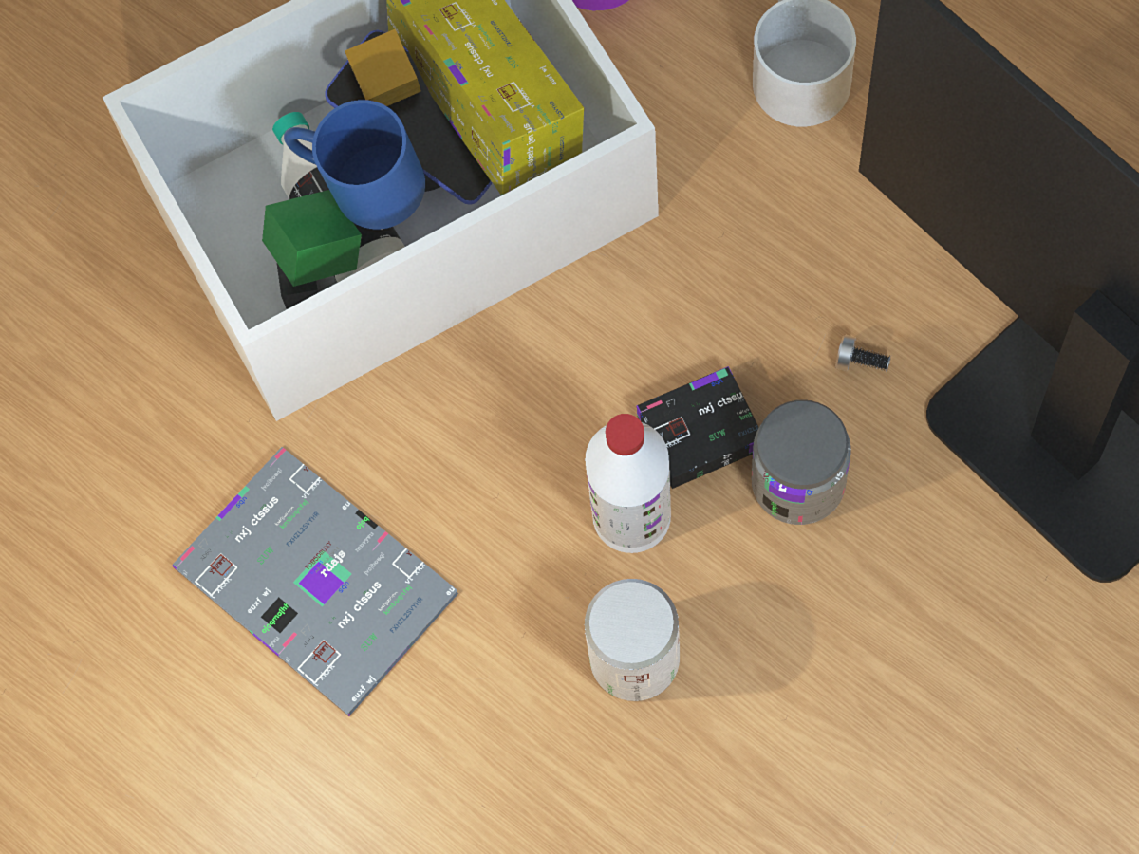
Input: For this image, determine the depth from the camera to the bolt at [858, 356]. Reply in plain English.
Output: The distance from the camera to the bolt at [858, 356] is 2.15 metres.
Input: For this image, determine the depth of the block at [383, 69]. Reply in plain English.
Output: The distance from the camera to the block at [383, 69] is 2.11 metres.
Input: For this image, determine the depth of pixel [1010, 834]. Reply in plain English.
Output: The distance from the camera to pixel [1010, 834] is 2.02 metres.
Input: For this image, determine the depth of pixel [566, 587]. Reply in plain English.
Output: The distance from the camera to pixel [566, 587] is 2.11 metres.
